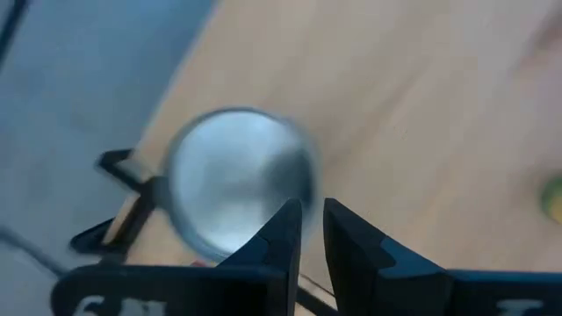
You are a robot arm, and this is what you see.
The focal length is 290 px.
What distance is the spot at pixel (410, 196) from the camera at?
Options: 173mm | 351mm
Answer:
351mm
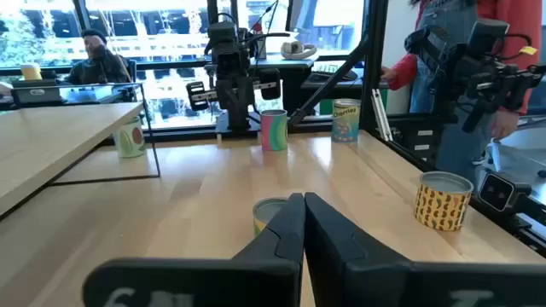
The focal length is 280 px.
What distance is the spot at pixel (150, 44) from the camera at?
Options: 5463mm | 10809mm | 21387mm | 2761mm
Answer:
2761mm
